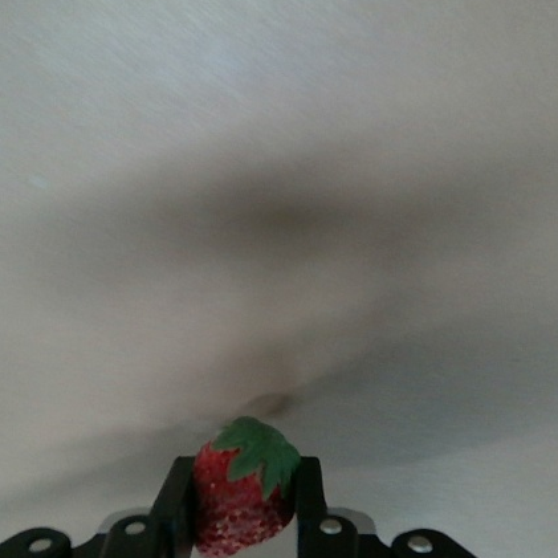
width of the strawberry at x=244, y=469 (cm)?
2.6 cm
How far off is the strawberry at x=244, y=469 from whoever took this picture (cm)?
13.6 cm
